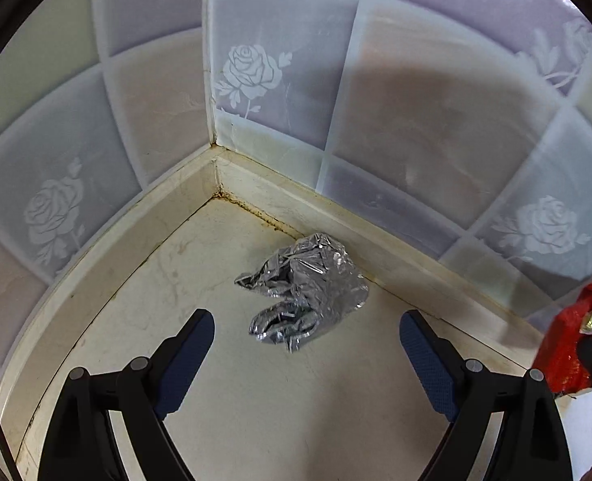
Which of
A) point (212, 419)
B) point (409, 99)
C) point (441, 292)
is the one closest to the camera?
point (409, 99)

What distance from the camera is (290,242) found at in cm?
18.6

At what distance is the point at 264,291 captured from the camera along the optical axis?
127 millimetres

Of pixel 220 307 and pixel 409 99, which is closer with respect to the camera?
pixel 409 99

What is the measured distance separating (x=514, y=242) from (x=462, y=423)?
103 mm

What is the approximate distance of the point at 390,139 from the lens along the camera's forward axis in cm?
10.7

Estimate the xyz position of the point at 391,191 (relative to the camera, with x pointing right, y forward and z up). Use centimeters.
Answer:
(5.2, 12.8, 2.7)

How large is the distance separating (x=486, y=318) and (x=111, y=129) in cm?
26.3

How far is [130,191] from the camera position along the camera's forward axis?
5.36 inches

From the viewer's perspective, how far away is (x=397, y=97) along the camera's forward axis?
0.294ft

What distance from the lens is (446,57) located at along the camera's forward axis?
0.06 m

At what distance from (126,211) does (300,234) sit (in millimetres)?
125

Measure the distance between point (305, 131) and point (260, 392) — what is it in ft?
0.50

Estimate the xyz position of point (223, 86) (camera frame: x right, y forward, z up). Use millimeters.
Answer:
(-47, 134, 98)

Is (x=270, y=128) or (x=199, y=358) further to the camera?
(x=270, y=128)

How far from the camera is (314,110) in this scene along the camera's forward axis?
11.7 cm

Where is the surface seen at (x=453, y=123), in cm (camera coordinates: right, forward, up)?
(6.6, 8.2, 5.0)

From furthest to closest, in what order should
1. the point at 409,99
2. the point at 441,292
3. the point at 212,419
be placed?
the point at 441,292, the point at 212,419, the point at 409,99

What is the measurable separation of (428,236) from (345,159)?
0.07 m

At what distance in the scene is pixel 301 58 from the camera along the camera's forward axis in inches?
3.85

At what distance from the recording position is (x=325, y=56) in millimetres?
92

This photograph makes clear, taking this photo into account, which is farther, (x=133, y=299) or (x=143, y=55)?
(x=133, y=299)

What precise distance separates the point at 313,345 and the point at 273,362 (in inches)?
1.07
